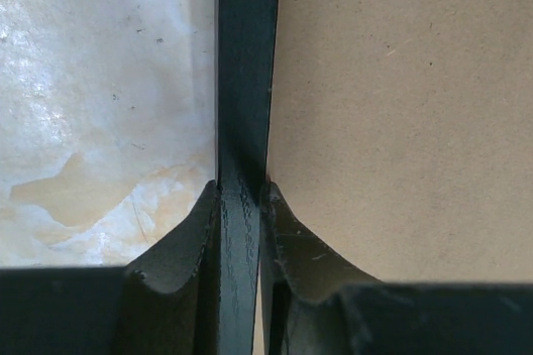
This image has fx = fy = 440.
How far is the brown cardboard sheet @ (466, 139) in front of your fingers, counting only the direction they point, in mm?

16

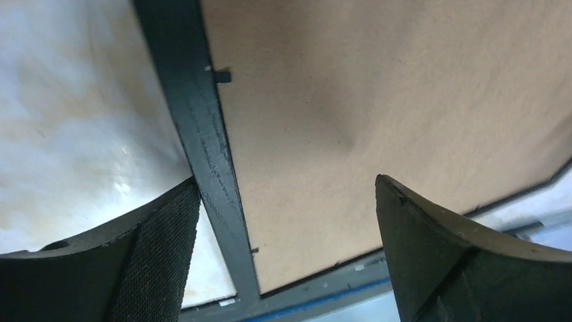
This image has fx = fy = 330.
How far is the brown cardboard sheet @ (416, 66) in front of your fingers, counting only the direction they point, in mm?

36

